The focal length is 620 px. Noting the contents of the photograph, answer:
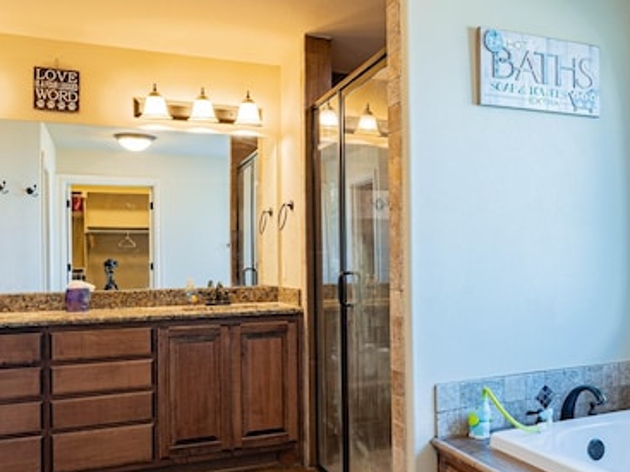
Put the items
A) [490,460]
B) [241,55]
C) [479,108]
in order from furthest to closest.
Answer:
[241,55]
[479,108]
[490,460]

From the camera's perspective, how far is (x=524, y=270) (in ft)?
8.04

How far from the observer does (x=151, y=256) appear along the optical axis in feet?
12.9

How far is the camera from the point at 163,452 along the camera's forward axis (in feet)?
11.1

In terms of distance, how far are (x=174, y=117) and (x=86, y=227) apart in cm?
84

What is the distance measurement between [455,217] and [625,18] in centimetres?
133

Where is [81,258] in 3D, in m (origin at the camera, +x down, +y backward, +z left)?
(0.13, -3.83, 1.33)

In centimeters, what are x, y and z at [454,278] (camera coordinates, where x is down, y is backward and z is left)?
(17, -234, -54)

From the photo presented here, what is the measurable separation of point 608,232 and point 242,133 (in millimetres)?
2397

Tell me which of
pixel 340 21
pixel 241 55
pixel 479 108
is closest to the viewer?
pixel 479 108

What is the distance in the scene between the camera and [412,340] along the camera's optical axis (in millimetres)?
2284

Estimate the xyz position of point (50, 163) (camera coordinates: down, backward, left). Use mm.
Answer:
(-407, -3815, 1485)

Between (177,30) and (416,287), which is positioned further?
(177,30)

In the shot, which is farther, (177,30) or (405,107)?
(177,30)

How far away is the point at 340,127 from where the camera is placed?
127 inches

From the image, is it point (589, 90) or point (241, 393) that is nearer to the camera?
point (589, 90)

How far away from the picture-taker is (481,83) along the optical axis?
7.79 ft

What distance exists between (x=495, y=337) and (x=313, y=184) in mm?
1602

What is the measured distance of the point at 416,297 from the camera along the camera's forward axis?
229 cm

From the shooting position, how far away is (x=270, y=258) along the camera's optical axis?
4.05 m

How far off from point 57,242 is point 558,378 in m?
2.85

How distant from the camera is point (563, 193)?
2533mm

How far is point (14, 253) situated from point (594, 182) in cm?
309
